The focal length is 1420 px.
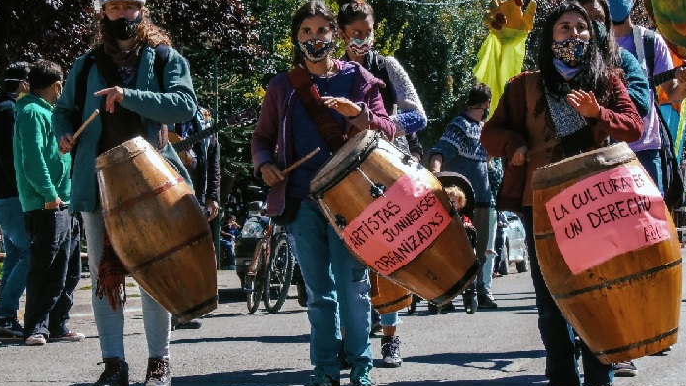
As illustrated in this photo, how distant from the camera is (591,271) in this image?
211 inches

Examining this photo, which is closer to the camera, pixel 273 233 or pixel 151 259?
pixel 151 259

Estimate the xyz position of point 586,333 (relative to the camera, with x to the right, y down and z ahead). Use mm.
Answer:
(938, 542, 5456)

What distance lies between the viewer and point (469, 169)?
11527 millimetres

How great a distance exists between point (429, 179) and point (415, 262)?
366 millimetres

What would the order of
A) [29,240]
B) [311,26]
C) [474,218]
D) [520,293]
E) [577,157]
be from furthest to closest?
[520,293] → [474,218] → [29,240] → [311,26] → [577,157]

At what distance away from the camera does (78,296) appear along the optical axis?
1351 centimetres

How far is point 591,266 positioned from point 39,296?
5.20m

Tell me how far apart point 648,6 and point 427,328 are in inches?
130

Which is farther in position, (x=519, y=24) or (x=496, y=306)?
(x=519, y=24)

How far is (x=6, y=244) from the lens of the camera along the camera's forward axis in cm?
1028

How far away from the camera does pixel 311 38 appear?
21.4 ft

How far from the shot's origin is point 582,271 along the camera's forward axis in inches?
212

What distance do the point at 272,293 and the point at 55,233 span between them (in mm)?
3615

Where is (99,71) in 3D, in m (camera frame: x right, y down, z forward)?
(-1.15, -0.58, 6.70)

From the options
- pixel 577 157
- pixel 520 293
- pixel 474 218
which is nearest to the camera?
pixel 577 157

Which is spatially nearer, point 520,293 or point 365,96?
point 365,96

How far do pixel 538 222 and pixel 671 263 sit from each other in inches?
21.2

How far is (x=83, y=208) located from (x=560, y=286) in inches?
92.2

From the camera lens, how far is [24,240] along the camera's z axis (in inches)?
398

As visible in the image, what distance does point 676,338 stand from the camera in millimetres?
5537

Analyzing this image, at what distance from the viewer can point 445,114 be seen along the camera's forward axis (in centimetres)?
3864

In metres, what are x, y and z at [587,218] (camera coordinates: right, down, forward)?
(0.92, 0.10, 5.36)
